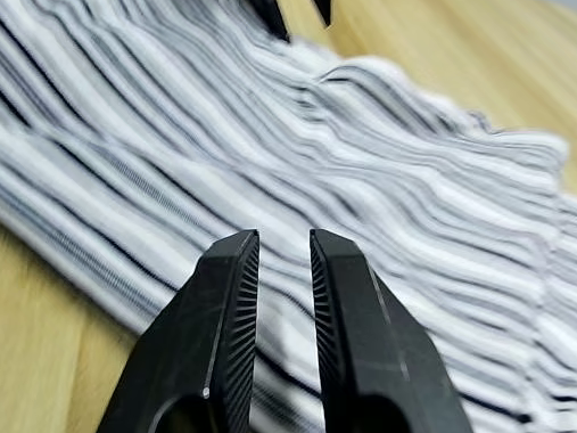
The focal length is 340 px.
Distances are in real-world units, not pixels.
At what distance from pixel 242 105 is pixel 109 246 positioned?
0.355 feet

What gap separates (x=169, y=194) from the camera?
146 millimetres

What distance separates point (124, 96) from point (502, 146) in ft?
0.80

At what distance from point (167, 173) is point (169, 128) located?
3.3 cm

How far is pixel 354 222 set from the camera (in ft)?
0.54

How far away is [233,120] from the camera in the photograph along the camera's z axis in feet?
0.61

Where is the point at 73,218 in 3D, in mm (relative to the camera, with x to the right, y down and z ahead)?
(-80, 1, 130)

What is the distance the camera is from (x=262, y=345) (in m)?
0.12

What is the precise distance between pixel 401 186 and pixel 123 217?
0.14 metres

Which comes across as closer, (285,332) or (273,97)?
(285,332)

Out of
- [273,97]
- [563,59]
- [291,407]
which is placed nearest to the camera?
[291,407]

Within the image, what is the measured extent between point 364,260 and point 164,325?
42 mm

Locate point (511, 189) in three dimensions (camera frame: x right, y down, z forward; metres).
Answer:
(0.138, -0.017, 0.214)

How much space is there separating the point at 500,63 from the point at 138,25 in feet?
1.22

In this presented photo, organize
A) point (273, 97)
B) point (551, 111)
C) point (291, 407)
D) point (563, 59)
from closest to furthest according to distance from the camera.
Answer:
point (291, 407) → point (273, 97) → point (551, 111) → point (563, 59)

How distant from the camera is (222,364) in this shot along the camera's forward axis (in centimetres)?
5.7

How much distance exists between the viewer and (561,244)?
0.651 ft

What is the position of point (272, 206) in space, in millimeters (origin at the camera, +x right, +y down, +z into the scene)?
(-7, -4, 156)

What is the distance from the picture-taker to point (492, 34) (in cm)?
43.6

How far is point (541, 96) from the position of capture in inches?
14.02

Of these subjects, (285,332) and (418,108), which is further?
(418,108)

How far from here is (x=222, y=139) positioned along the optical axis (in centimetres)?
17.6

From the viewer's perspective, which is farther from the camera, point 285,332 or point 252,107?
point 252,107
